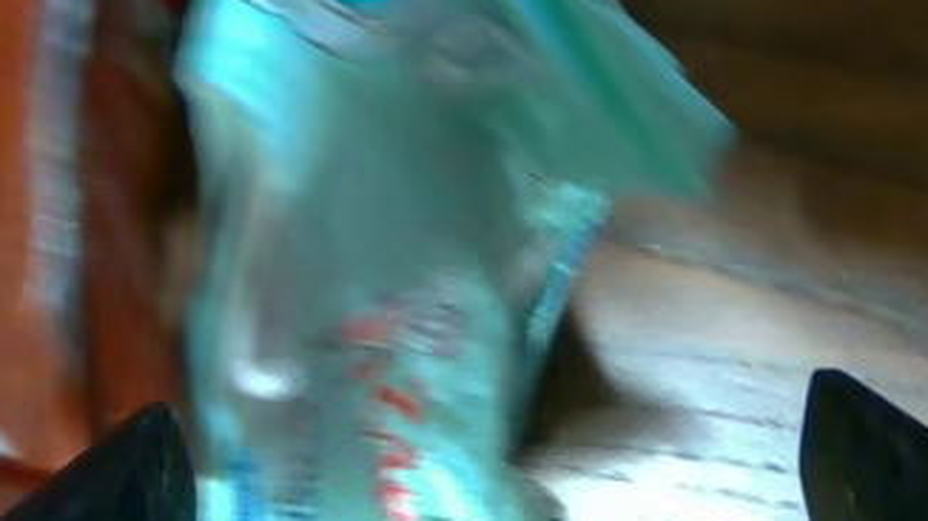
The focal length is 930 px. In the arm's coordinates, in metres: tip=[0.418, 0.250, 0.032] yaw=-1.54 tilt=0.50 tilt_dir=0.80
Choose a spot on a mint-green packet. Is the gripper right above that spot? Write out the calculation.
Mint-green packet: pixel (436, 98)
Spot straight below the gripper: (499, 439)
Error right in the image ~ -0.005 m
Error up in the image ~ 0.039 m
Image right, in the arm's axes = (cos(yaw), sin(yaw)) = (cos(-1.54), sin(-1.54)) = (0.031, -1.000)
Image up, in the arm's axes = (-sin(yaw), cos(yaw)) = (1.000, 0.031)
Move = error right * image right + error up * image up = -0.005 * (0.031, -1.000) + 0.039 * (1.000, 0.031) = (0.039, 0.006) m
New position = tip + move = (0.418, 0.250) + (0.039, 0.006) = (0.457, 0.256) m
Length of the move = sqrt(0.039**2 + 0.006**2) = 0.039 m
Lined up (within 0.02 m)? 0.039 >= 0.02, so no
